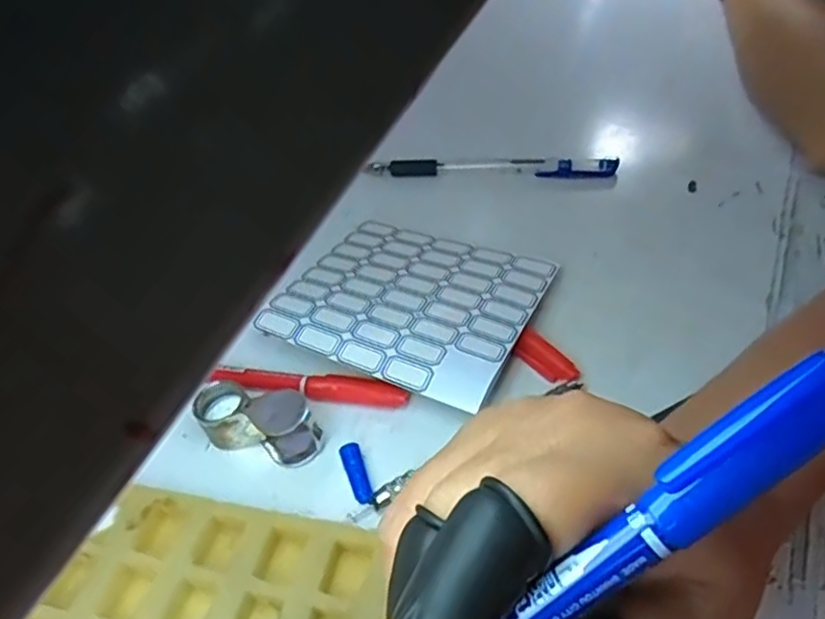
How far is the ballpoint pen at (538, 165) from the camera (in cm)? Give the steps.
Edge pixels: (363, 170), (619, 167)
Actual size across the view ≈ 16.1 cm
Size in pixels = sqrt((619 - 363)^2 + (170 - 167)^2) = 256 px
Focal length ≈ 680 px
Distance = focal length * actual size / size in pixels = 680 * 16.1 / 256 = 42.8 cm
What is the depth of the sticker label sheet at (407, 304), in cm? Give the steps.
Edge pixels: (272, 296), (496, 383)
Actual size across the view ≈ 12.1 cm
Size in pixels = sqrt((496 - 272)^2 + (383 - 296)^2) = 240 px
Distance = focal length * actual size / size in pixels = 680 * 12.1 / 240 = 34.3 cm
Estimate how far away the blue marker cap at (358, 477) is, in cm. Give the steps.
Edge pixels: (347, 443), (366, 504)
Actual size across the view ≈ 2.7 cm
Size in pixels = sqrt((366 - 347)^2 + (504 - 443)^2) = 64 px
Distance = focal length * actual size / size in pixels = 680 * 2.7 / 64 = 28.7 cm
